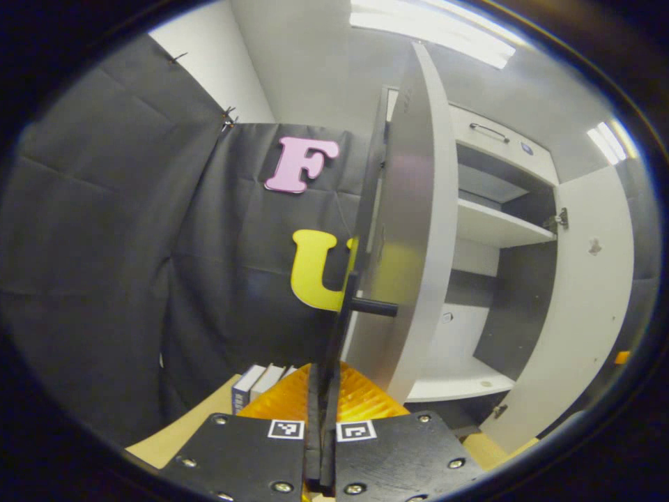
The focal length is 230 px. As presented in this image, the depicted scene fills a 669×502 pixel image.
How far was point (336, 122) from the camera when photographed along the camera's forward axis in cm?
212.9

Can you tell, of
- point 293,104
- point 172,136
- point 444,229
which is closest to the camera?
point 444,229

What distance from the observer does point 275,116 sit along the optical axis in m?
2.113

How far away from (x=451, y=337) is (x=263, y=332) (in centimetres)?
65.3

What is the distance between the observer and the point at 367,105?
1752mm

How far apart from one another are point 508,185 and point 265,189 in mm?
855

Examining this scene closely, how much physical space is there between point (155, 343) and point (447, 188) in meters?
0.979

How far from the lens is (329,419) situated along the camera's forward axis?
0.210 feet

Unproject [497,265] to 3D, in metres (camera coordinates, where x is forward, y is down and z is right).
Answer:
(0.596, 0.052, 0.543)

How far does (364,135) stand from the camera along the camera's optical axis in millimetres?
926

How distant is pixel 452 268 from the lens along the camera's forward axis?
1.953 ft

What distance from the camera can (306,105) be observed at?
6.208 ft

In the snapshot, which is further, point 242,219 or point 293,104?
point 293,104

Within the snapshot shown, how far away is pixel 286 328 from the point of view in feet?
2.457

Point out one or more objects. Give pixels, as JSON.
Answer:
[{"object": "white shoe cabinet", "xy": [493, 226]}, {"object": "table", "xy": [187, 436]}]

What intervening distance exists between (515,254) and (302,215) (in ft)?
2.513

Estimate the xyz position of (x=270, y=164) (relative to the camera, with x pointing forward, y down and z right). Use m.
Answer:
(0.857, -0.422, -0.271)

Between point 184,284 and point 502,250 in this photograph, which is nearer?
point 502,250
